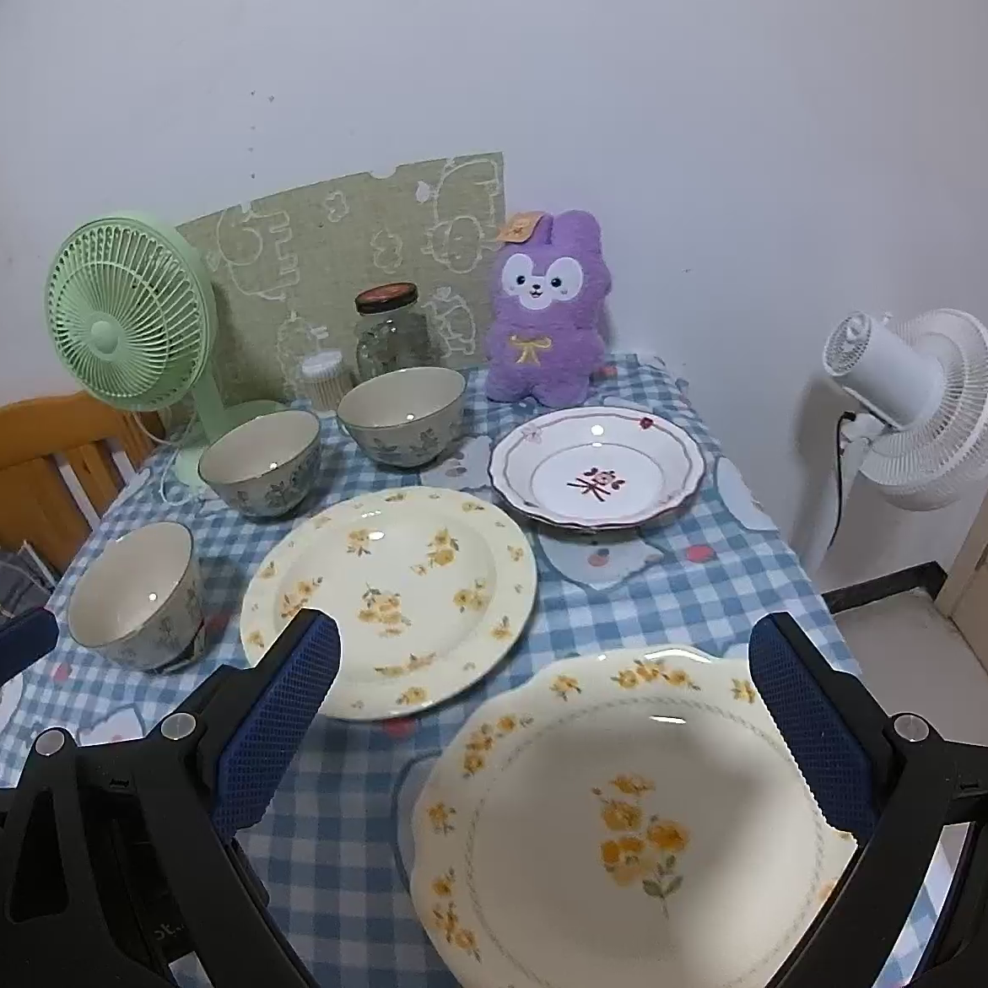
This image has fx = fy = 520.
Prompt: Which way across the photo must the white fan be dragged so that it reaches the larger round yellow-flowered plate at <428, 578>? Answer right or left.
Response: left

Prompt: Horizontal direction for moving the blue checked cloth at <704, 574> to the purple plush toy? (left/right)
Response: left

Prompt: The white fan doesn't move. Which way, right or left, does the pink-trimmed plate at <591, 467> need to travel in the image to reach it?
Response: right

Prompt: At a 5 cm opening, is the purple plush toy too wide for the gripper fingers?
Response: yes

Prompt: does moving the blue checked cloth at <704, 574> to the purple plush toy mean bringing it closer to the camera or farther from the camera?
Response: farther

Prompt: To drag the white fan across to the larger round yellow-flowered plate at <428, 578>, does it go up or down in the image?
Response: down

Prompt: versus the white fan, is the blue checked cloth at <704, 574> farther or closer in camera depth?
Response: closer

